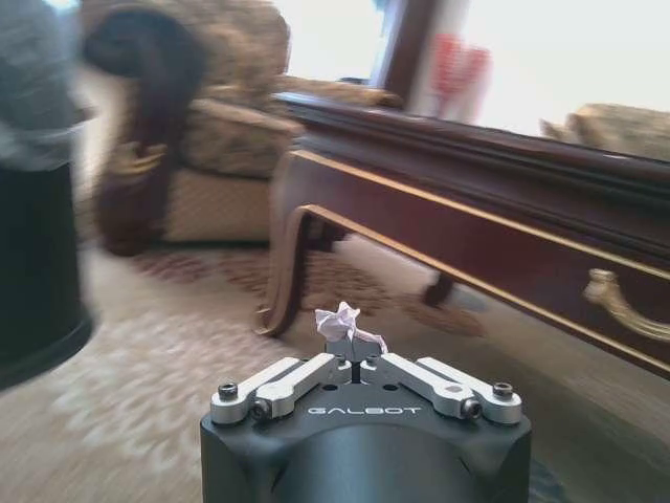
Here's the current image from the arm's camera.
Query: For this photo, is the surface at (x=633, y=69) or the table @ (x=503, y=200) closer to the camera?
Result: The table @ (x=503, y=200).
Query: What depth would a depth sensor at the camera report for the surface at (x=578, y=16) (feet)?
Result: 6.7 feet.
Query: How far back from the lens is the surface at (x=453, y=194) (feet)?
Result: 1.8 feet.
